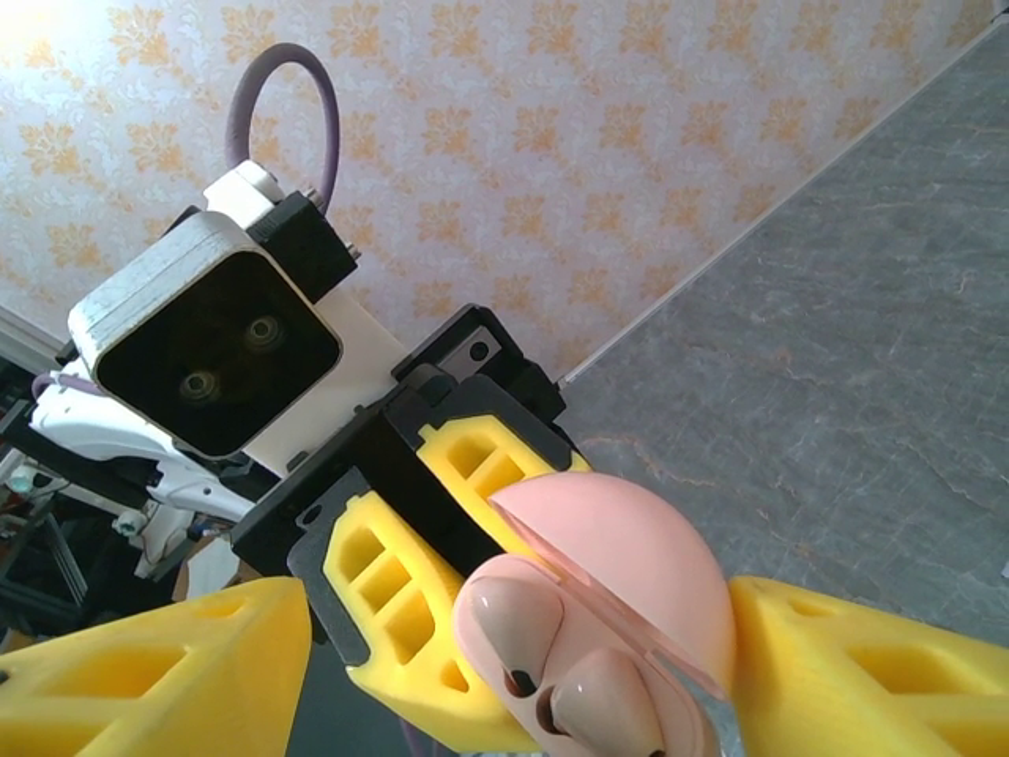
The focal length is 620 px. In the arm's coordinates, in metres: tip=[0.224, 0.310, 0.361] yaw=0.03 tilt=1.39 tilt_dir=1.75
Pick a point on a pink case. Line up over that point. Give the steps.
Pink case: pixel (636, 576)
Spot straight below the gripper: (526, 613)
Error right in the image ≈ 0.021 m
Error up in the image ≈ -0.003 m
Image right, in the arm's axes = (cos(yaw), sin(yaw)) = (cos(0.03), sin(0.03)) = (1.000, 0.030)
Image up, in the arm's axes = (-sin(yaw), cos(yaw)) = (-0.030, 1.000)
Move = error right × image right + error up × image up = 0.021 × (1.000, 0.030) + (-0.003) × (-0.030, 1.000) = (0.021, -0.002) m
New position = tip + move = (0.224, 0.310) + (0.021, -0.002) = (0.245, 0.308) m
Length of the move = √(0.021² + (-0.002)²) = 0.021 m
Lined up before moving (within 0.02 m)? 0.021 ≥ 0.02, so no
